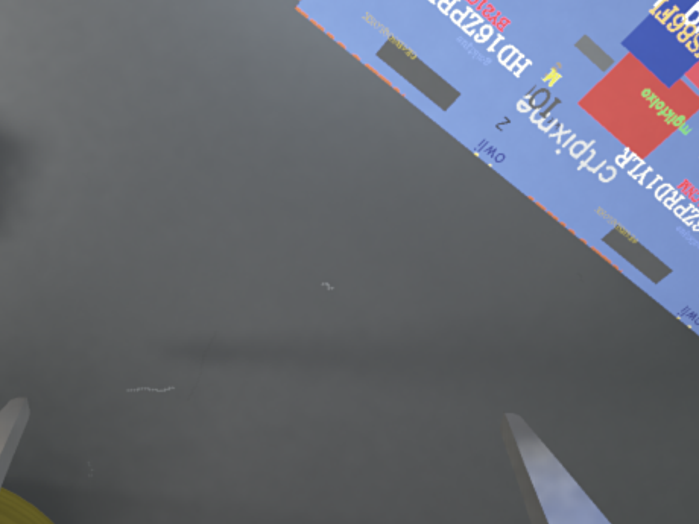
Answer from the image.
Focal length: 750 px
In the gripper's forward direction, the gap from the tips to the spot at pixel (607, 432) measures two centimetres.
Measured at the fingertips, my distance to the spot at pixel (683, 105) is ten centimetres.
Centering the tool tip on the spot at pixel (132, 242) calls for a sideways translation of three centimetres to the left.
